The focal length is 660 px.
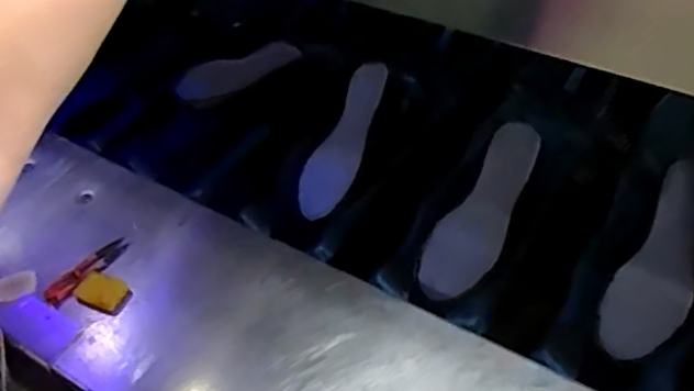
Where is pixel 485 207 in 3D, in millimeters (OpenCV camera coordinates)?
(158, 13, 756)

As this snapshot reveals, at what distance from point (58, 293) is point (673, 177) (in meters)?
0.672

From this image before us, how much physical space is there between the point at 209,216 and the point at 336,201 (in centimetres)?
16.0

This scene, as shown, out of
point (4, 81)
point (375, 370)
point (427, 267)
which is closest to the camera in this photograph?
point (4, 81)

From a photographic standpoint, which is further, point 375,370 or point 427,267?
point 427,267

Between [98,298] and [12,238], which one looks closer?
[98,298]

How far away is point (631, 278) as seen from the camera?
27.58 inches

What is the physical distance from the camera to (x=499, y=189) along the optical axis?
760 mm

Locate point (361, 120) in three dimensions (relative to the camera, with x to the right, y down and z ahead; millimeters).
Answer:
(19, -97, 862)

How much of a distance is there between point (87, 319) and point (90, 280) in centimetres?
4.4

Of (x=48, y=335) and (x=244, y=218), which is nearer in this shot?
(x=48, y=335)

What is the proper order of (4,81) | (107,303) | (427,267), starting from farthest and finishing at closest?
(427,267)
(107,303)
(4,81)

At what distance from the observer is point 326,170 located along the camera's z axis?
0.848 m

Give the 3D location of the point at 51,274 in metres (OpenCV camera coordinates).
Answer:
(-0.326, 0.087, 0.733)

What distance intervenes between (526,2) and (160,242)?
0.611 m

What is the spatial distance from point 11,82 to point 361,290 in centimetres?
45.7

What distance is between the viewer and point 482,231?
2.469 feet

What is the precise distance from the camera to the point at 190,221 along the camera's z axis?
77.0 centimetres

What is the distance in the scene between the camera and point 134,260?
0.740 metres

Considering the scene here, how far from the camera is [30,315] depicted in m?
0.687

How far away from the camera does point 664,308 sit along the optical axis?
0.686 m

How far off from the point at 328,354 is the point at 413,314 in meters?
0.097

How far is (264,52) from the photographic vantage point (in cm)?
97.4
